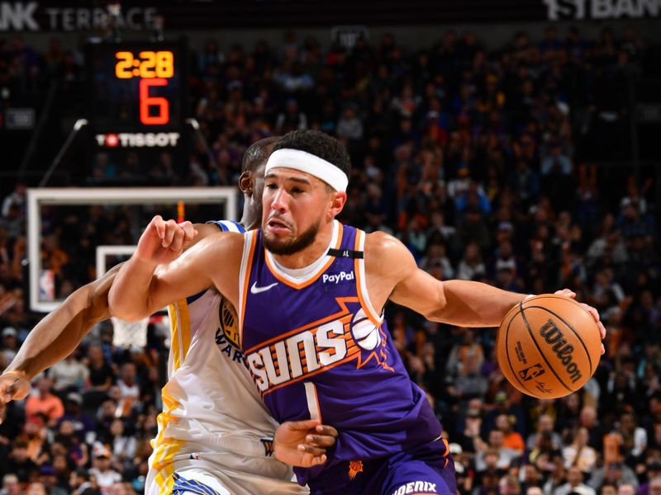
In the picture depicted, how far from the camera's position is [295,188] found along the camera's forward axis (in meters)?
3.77

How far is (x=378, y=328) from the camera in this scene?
388 cm

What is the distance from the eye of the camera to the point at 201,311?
13.4ft

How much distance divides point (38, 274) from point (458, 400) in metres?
5.07

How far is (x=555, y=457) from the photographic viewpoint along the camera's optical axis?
10.6m

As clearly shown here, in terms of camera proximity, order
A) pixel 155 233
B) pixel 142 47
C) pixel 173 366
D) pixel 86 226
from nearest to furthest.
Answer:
1. pixel 155 233
2. pixel 173 366
3. pixel 142 47
4. pixel 86 226

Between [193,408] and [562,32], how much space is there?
1620cm

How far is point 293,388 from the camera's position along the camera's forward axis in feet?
12.4

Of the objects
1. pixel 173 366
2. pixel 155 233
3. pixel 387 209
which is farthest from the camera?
pixel 387 209

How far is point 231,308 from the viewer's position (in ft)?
13.0

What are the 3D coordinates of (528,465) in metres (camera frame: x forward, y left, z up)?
(10.45, -2.04, -2.25)

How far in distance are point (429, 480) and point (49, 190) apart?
6405mm

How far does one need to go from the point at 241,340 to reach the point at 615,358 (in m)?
9.73

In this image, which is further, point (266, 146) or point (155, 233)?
point (266, 146)

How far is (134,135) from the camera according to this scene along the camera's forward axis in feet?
29.5

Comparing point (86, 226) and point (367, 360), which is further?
point (86, 226)

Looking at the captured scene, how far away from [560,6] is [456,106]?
10.6 feet

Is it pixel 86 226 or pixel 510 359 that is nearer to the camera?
pixel 510 359

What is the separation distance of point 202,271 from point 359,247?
596mm

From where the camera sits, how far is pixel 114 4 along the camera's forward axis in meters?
9.82

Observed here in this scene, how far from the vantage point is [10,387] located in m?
3.65

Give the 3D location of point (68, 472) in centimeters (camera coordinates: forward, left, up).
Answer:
(1069, 275, -237)

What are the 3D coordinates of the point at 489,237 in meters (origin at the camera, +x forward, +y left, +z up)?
(14.44, -2.26, 0.15)
